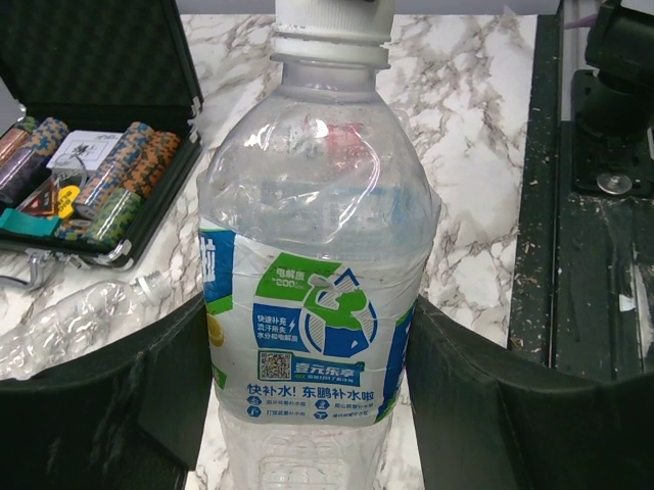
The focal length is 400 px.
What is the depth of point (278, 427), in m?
0.132
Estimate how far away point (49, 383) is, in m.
0.066
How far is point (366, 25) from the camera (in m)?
0.092
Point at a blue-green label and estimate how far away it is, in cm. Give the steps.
Pixel: (307, 335)
Edges: (207, 318), (404, 346)
Apparent size = √((404 - 207)² + (346 - 318)²) = 199 px
Real size ≈ 5.9 cm
Distance from the camera = focal length · real size / apparent size = 400 · 5.9 / 199 = 11.9 cm
